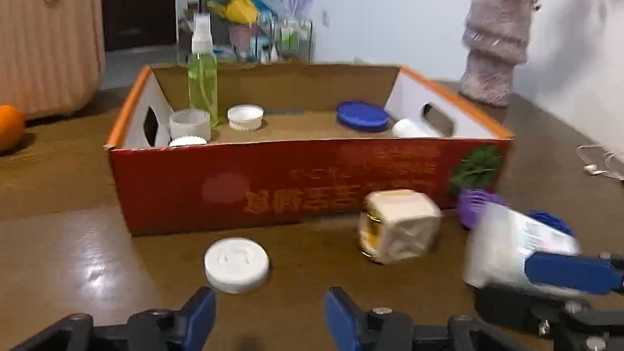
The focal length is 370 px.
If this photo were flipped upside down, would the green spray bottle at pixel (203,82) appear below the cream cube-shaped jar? Yes
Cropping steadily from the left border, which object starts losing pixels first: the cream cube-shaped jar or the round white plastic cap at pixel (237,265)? The round white plastic cap
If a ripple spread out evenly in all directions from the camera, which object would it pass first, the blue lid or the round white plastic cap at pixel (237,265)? The round white plastic cap
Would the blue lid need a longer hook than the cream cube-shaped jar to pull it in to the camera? Yes
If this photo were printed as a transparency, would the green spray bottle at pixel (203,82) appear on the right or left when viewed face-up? Left
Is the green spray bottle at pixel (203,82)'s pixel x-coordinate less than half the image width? Yes
